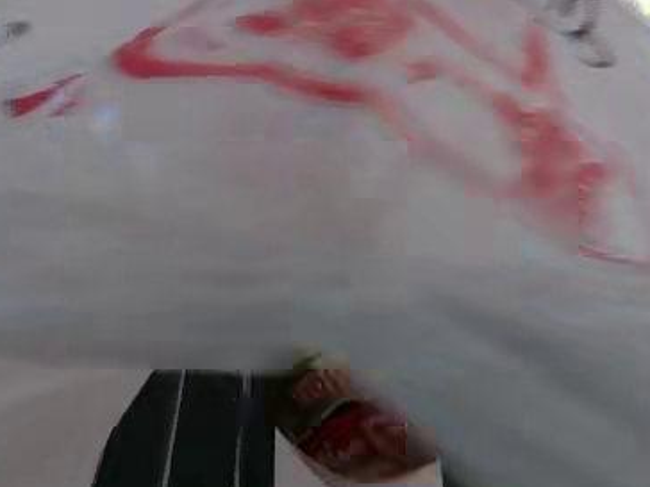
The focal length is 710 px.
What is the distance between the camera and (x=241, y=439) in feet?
0.212

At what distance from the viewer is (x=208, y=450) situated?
0.206 feet

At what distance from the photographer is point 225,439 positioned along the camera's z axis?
6.4 cm

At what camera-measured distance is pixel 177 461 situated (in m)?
0.062

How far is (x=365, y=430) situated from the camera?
84 millimetres
